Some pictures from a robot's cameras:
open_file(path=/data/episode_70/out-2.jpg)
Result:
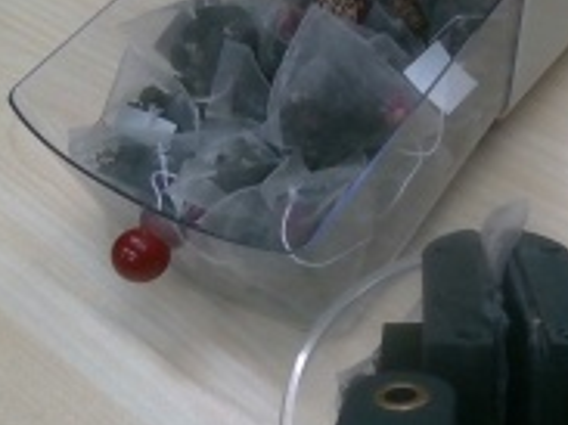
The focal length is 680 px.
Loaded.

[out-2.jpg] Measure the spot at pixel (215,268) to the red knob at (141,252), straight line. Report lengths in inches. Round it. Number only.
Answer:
1
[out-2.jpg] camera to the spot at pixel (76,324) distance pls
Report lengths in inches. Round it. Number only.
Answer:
10
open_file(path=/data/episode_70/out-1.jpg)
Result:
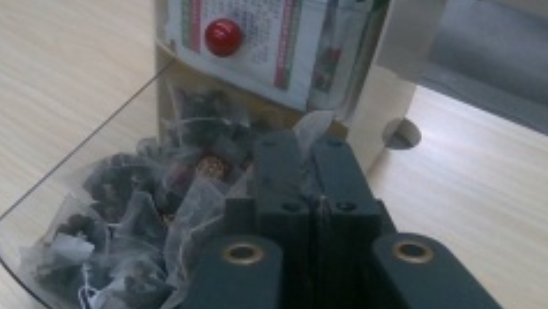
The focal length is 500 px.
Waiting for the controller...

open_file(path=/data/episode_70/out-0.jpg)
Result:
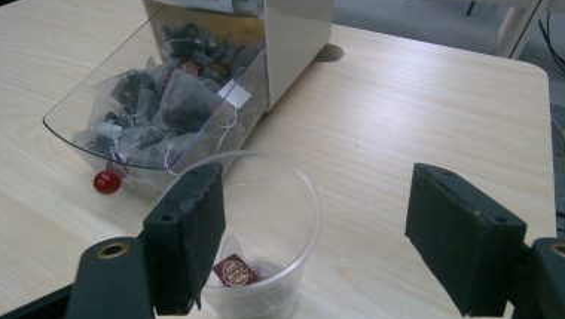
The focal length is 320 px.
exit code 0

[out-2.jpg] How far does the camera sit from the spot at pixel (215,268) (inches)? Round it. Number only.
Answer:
9
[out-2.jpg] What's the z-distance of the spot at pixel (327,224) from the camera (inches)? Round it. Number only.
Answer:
7
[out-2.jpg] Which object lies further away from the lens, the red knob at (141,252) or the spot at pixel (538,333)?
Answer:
red knob at (141,252)
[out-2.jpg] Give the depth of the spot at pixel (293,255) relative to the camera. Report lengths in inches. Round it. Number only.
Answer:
7
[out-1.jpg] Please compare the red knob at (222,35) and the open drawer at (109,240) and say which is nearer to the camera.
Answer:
red knob
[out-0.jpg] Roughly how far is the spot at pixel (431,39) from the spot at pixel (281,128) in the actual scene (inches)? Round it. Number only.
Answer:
70
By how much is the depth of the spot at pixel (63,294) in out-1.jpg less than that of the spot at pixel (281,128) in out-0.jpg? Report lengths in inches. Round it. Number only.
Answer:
3
